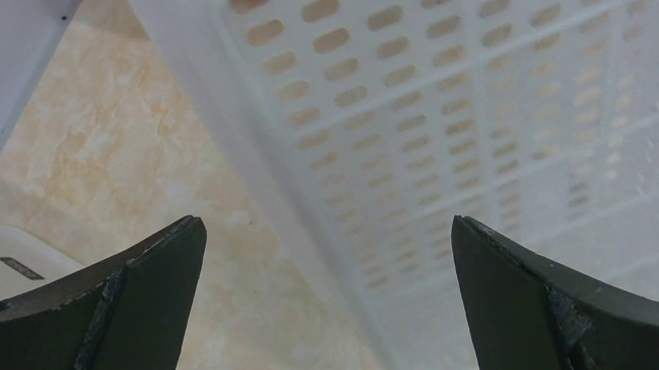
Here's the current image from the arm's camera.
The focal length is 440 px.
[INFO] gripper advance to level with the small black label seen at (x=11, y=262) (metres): 0.105
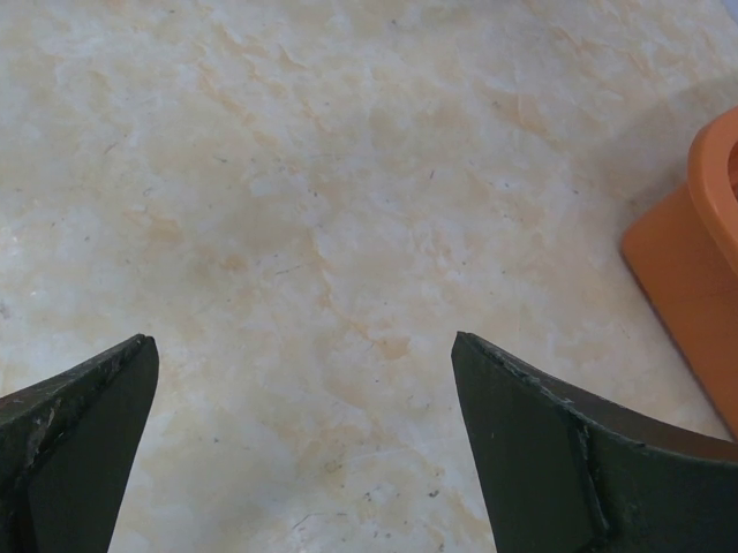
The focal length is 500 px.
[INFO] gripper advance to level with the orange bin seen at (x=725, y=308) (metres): 0.088
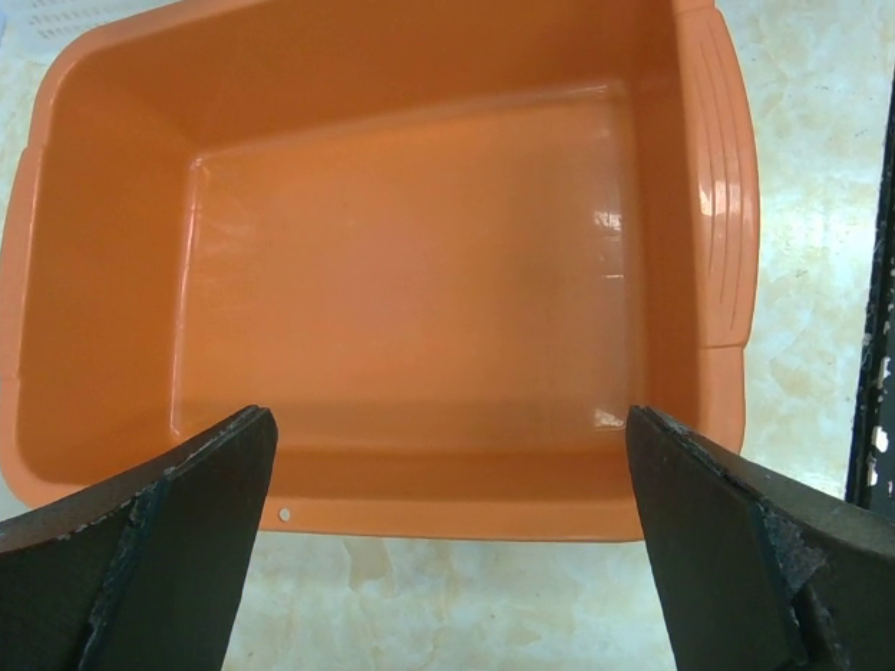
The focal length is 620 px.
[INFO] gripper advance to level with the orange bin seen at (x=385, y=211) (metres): 0.244
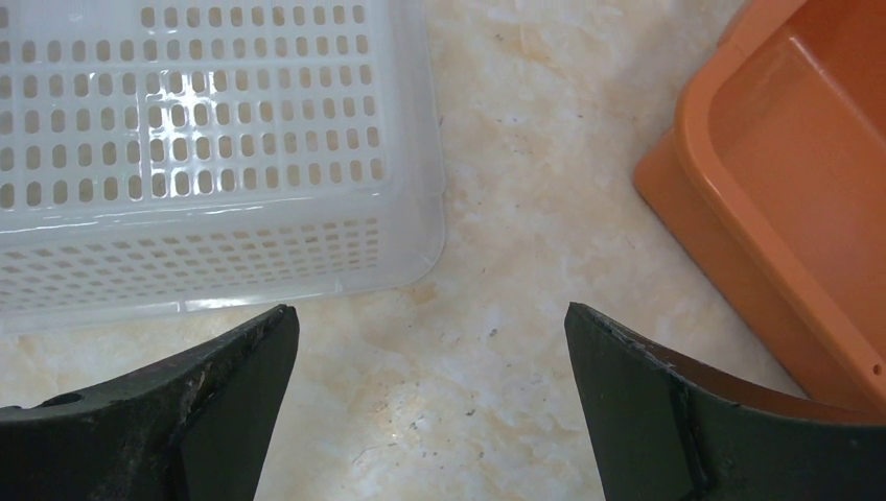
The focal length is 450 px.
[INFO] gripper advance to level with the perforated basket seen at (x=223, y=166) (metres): 0.078
